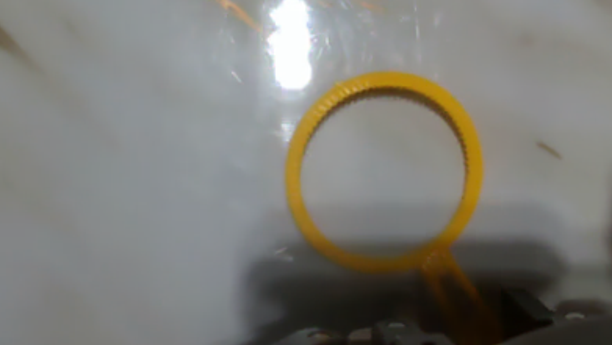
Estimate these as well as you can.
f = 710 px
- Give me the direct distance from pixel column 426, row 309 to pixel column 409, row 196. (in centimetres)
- Roughly 3.4 cm.
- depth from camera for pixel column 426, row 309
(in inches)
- Roughly 8.5 in.
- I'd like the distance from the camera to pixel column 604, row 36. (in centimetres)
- Roughly 21.3 cm.
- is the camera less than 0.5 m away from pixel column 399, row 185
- Yes.
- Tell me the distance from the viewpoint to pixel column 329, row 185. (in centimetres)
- Roughly 21.3 cm.
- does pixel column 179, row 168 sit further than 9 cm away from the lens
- Yes.
